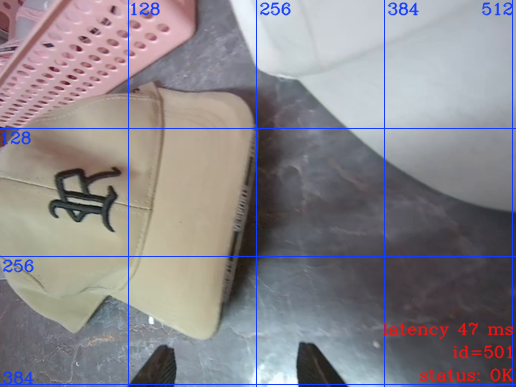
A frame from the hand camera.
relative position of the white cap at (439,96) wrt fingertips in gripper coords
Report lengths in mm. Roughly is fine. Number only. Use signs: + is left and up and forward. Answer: [-83, +83, +49]
